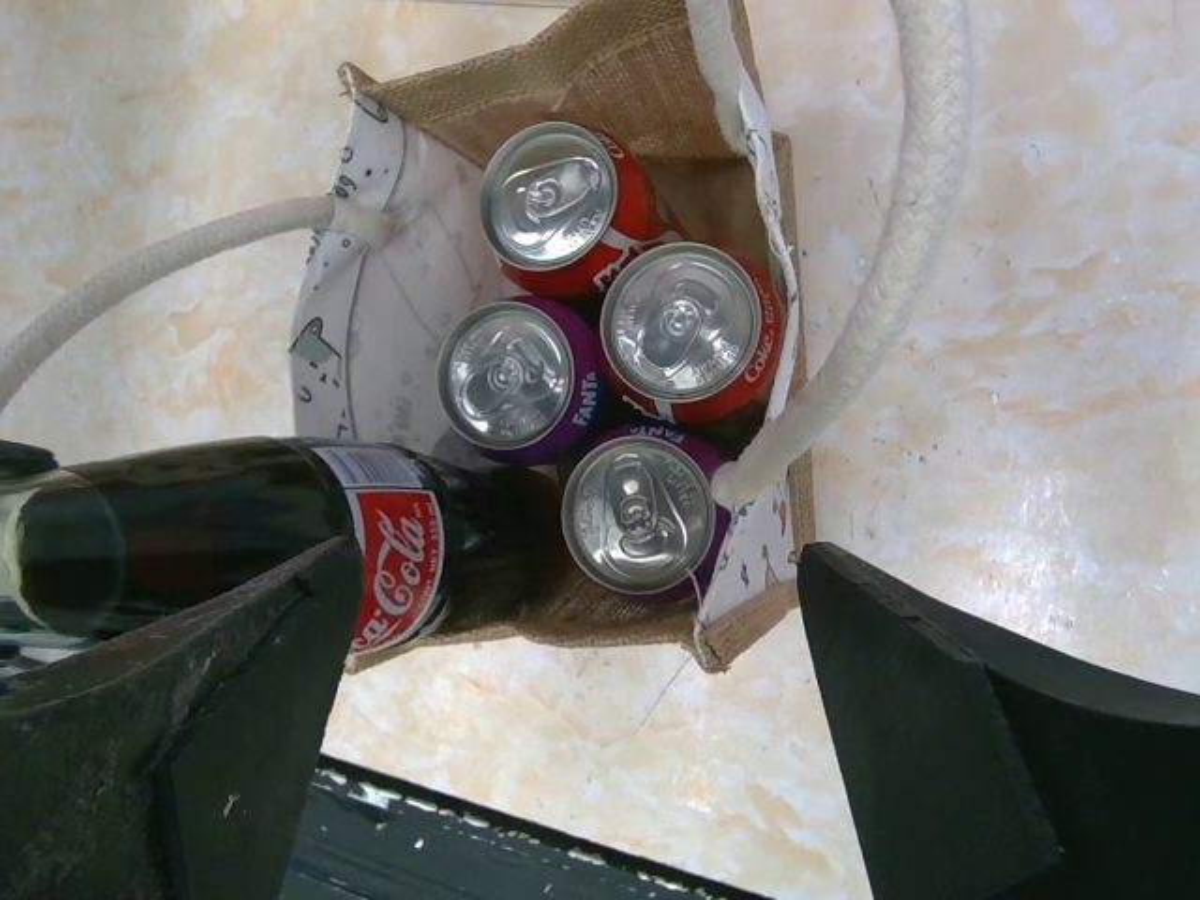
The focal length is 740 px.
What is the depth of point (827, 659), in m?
0.132
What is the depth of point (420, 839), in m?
0.407
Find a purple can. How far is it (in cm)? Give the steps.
Location: (518, 364)
Edges: (521, 297), (521, 464)
Apparent size = 464 - 297 = 167 px
Physical size ~ 6.0 cm
Distance = focal length * physical size / apparent size = 740 * 6.0 / 167 = 26.6 cm
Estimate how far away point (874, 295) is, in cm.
12.4
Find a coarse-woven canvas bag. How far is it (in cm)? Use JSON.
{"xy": [614, 66], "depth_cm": 25.0}
